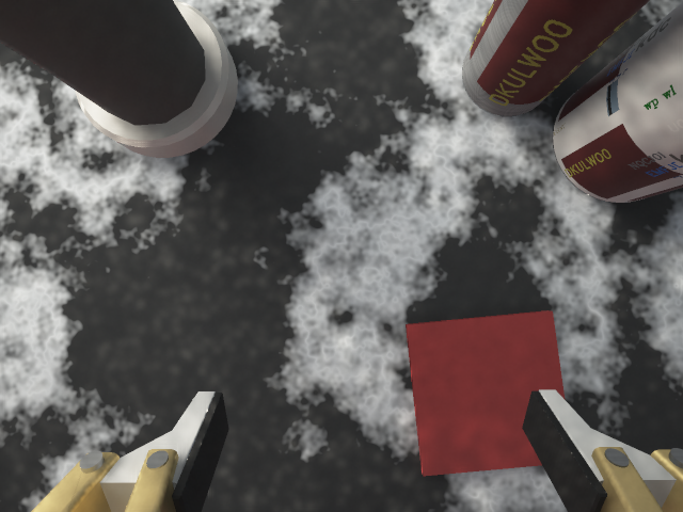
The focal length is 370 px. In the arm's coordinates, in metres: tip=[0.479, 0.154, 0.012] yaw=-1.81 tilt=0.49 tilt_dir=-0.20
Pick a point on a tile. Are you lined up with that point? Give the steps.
Tile: at (479, 388)
Going straight down, the gripper lands at: (362, 348)
Offset right in the picture ≈ 0.065 m
Offset up in the picture ≈ -0.021 m
Picture right, in the arm's axes = (cos(yaw), sin(yaw)) = (cos(-1.81), sin(-1.81)) = (-0.237, -0.972)
Picture up, in the arm's axes = (-sin(yaw), cos(yaw)) = (0.972, -0.237)
Move = offset right × picture right + offset up × picture up = 0.065 × (-0.237, -0.972) + (-0.021) × (0.972, -0.237) = (-0.036, -0.058) m
Target = tip + move = (0.479, 0.154) + (-0.036, -0.058) = (0.443, 0.096) m
Distance to move = √((-0.036)² + (-0.058)²) = 0.068 m
Lined up (within 0.02 m)? 0.068 ≥ 0.02, so no
